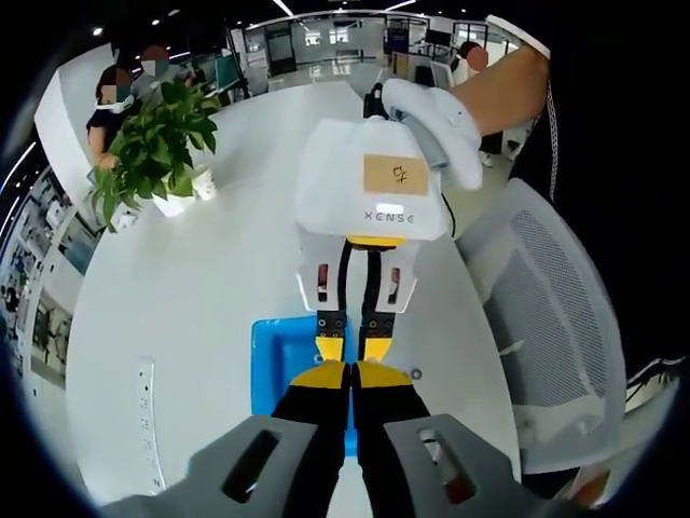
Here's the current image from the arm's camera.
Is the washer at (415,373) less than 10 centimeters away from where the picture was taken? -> No.
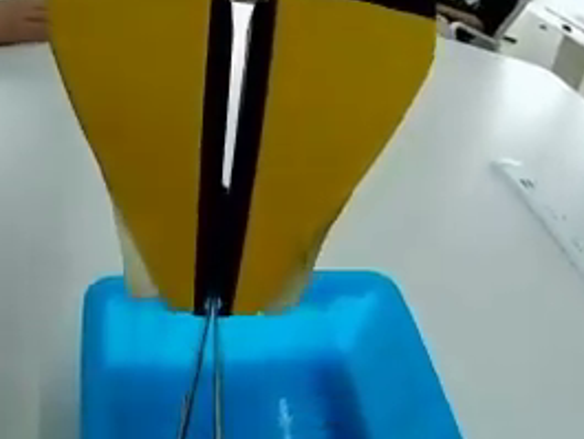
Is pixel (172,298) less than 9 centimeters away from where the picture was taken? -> Yes.
